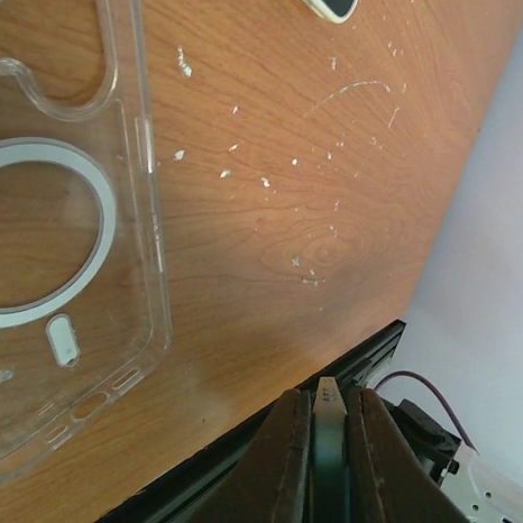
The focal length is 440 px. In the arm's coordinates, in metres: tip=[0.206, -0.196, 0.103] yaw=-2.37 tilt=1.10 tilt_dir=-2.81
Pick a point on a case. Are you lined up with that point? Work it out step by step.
Case: pixel (70, 320)
Going straight down, the gripper lands at: (42, 256)
Error right in the picture ≈ -0.005 m (measured in the arm's xy plane; from this camera angle, the point appears right of the landing spot)
Error up in the picture ≈ -0.028 m
Picture right, in the arm's axes = (cos(yaw), sin(yaw)) = (cos(-2.37), sin(-2.37)) = (-0.717, -0.697)
Picture up, in the arm's axes = (-sin(yaw), cos(yaw)) = (0.697, -0.717)
Move = error right × picture right + error up × picture up = -0.005 × (-0.717, -0.697) + (-0.028) × (0.697, -0.717) = (-0.016, 0.024) m
New position = tip + move = (0.206, -0.196) + (-0.016, 0.024) = (0.190, -0.172) m
Length of the move = √((-0.016)² + 0.024²) = 0.029 m
Lined up (within 0.02 m)? 0.029 ≥ 0.02, so no
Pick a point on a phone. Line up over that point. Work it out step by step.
Phone: pixel (329, 3)
Going straight down, the gripper lands at: (42, 256)
Error right in the picture ≈ 0.144 m
Error up in the picture ≈ 0.030 m
Picture right, in the arm's axes = (cos(yaw), sin(yaw)) = (cos(-2.37), sin(-2.37)) = (-0.717, -0.697)
Picture up, in the arm's axes = (-sin(yaw), cos(yaw)) = (0.697, -0.717)
Move = error right × picture right + error up × picture up = 0.144 × (-0.717, -0.697) + 0.030 × (0.697, -0.717) = (-0.082, -0.122) m
New position = tip + move = (0.206, -0.196) + (-0.082, -0.122) = (0.124, -0.318) m
Length of the move = √((-0.082)² + (-0.122)²) = 0.147 m
Lined up before the move (within 0.02 m)? 0.147 ≥ 0.02, so no
